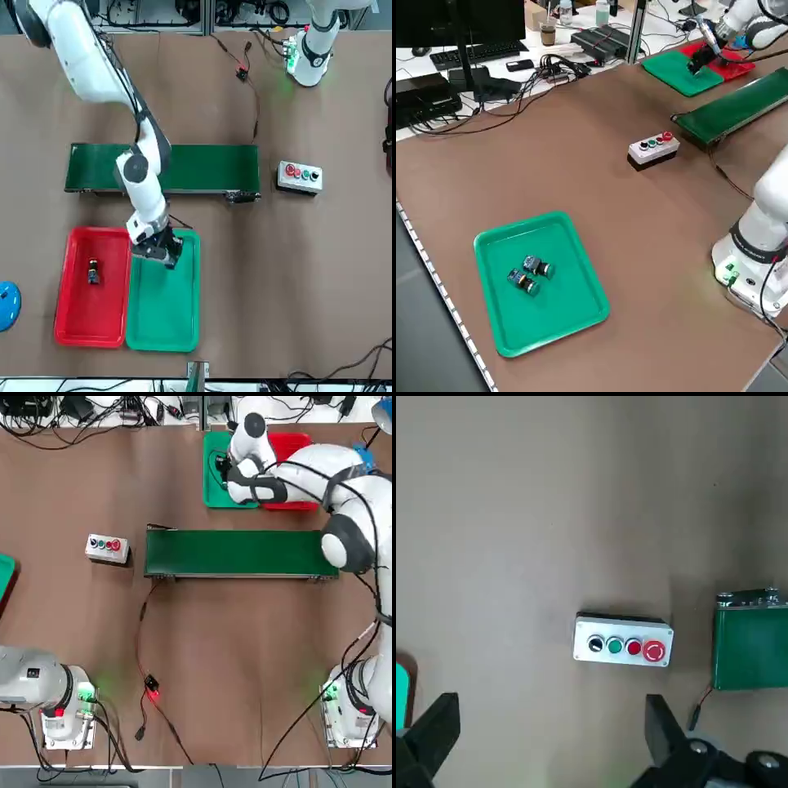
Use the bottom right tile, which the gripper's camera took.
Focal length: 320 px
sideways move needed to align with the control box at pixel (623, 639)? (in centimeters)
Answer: 9.2 to the right
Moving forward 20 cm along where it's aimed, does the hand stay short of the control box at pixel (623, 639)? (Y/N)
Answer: Y
